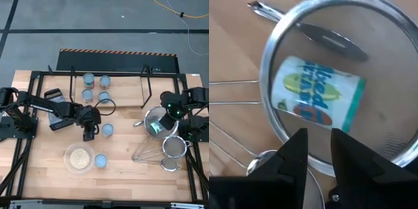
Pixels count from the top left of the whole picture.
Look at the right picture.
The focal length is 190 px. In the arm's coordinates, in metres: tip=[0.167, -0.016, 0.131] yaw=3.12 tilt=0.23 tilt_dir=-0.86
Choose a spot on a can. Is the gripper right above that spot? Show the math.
Can: at (318, 98)
Spot straight below the gripper: (325, 110)
Offset right in the picture ~ -0.006 m
Offset up in the picture ~ 0.011 m
Picture right, in the arm's axes = (cos(yaw), sin(yaw)) = (cos(3.12), sin(3.12)) = (-1.000, 0.022)
Picture up, in the arm's axes = (-sin(yaw), cos(yaw)) = (-0.022, -1.000)
Move = offset right * picture right + offset up * picture up = -0.006 * (-1.000, 0.022) + 0.011 * (-0.022, -1.000) = (0.006, -0.011) m
Goal = tip + move = (0.167, -0.016) + (0.006, -0.011) = (0.173, -0.027) m
Length of the move = sqrt(0.006**2 + (-0.011)**2) = 0.013 m
Lined up (within 0.02 m)? 0.013 < 0.02, so yes
